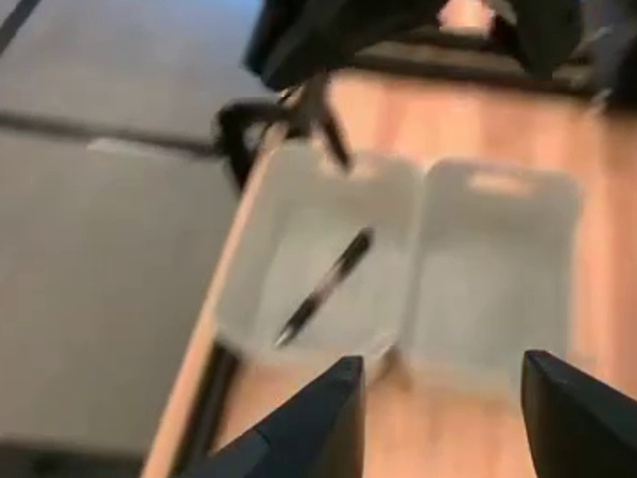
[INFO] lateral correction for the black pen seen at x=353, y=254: left
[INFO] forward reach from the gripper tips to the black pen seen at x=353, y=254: 41.6cm
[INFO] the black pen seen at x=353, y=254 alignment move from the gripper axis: left 4.5cm, then down 10.6cm
